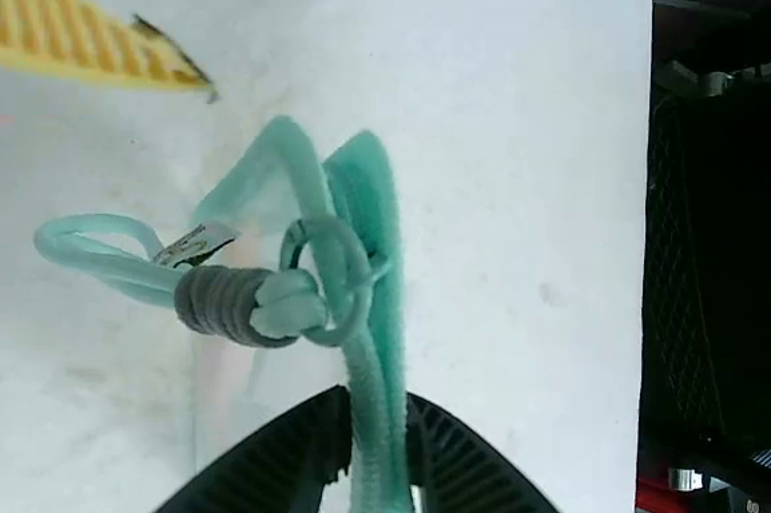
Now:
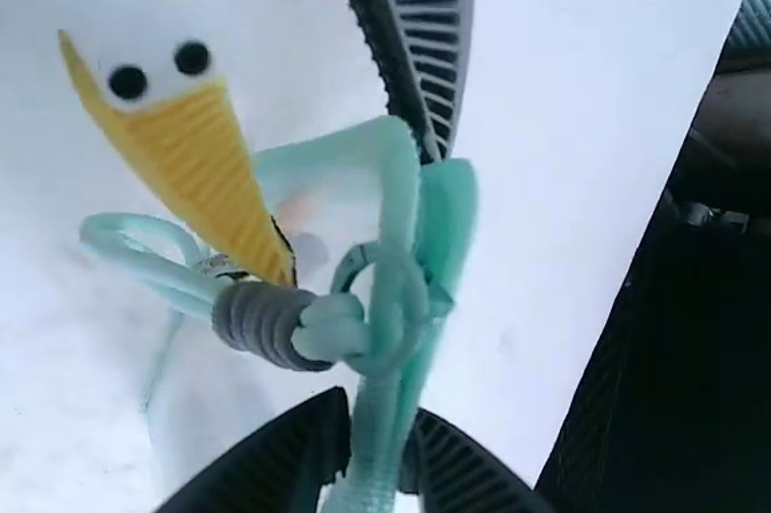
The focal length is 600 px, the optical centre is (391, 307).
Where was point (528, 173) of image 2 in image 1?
[521, 79]
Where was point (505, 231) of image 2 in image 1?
[522, 150]
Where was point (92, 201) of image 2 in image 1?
[92, 291]
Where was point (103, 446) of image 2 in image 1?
hidden
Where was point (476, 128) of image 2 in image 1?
[441, 60]
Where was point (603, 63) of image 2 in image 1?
out of view
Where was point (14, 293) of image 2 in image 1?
[60, 401]
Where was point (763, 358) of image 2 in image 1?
out of view
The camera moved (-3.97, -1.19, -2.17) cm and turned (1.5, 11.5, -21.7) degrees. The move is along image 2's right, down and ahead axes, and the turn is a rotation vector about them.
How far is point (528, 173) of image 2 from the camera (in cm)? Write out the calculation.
In image 1: (521, 79)
Lens distortion: small
With the camera's turn undone = (521, 79) rotated by (-1.5, -11.5, 21.7) degrees = (469, 143)
Shift in x = 469 - 528 = -59 px
Pixels from centre = 469 - 391 = 78 px
Depth = (focal length * move right - pixels from centre * move ahead) / shift = (600 * (-3.97) - 78 * (-2.17)) / (-59) = (-2382 - (-169.26)) / (-59) = -2212.74 / (-59) = 37.5 cm
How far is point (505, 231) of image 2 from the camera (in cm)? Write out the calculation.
In image 1: (522, 150)
Lens distortion: small
With the camera's turn undone = (522, 150) rotated by (-1.5, -11.5, 21.7) degrees = (446, 206)
Shift in x = 446 - 505 = -59 px
Pixels from centre = 446 - 391 = 55 px
Depth = (focal length * move right - pixels from centre * move ahead) / shift = (600 * (-3.97) - 55 * (-2.17)) / (-59) = (-2382 - (-119.35)) / (-59) = -2262.65 / (-59) = 38.4 cm
